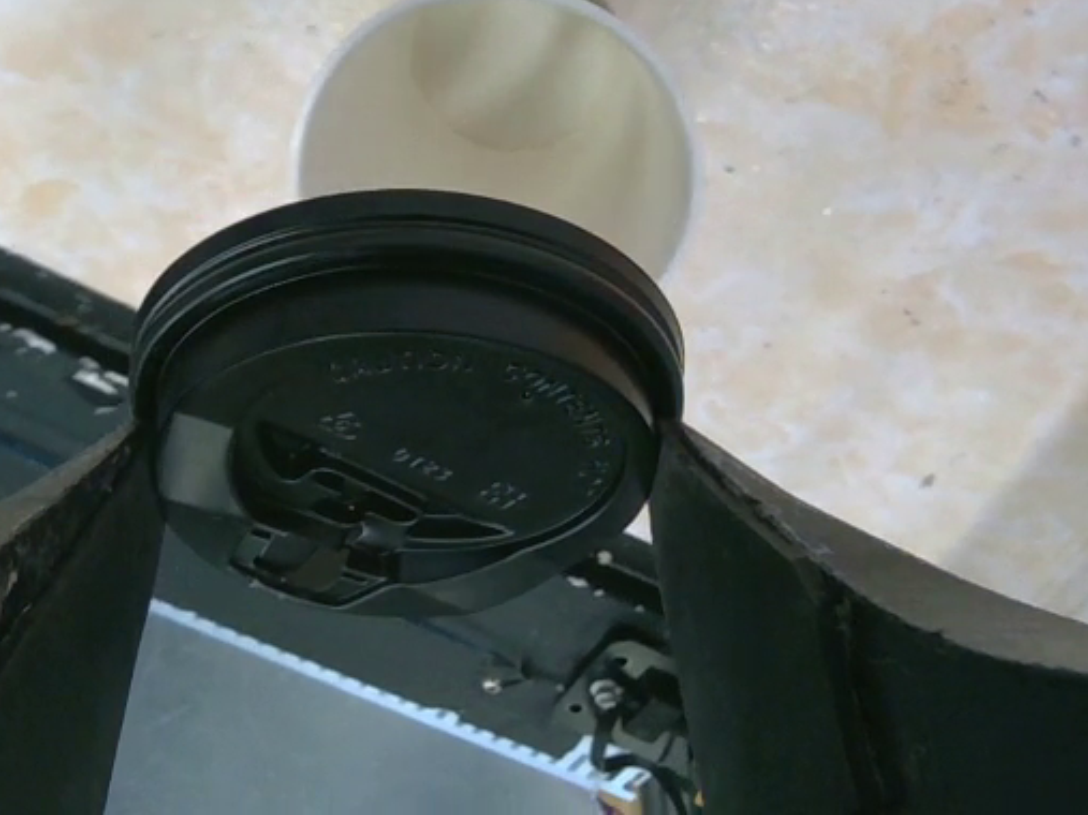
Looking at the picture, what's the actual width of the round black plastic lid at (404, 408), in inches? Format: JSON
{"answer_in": 3.1}
